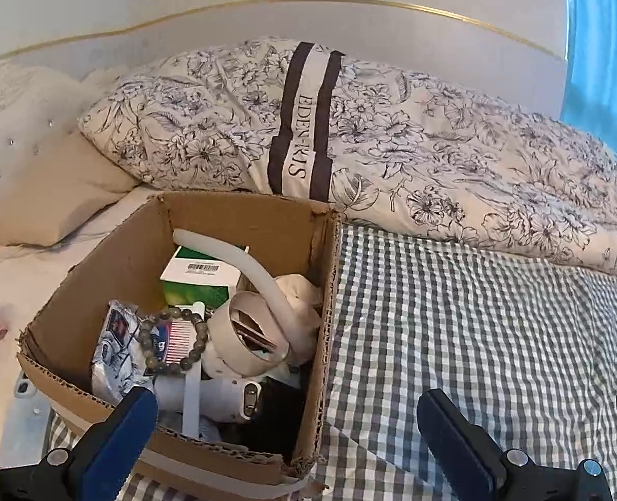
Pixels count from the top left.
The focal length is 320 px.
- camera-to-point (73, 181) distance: 61.7 cm
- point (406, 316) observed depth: 41.0 cm
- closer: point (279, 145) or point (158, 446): point (158, 446)
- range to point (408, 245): 54.6 cm
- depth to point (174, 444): 12.9 cm
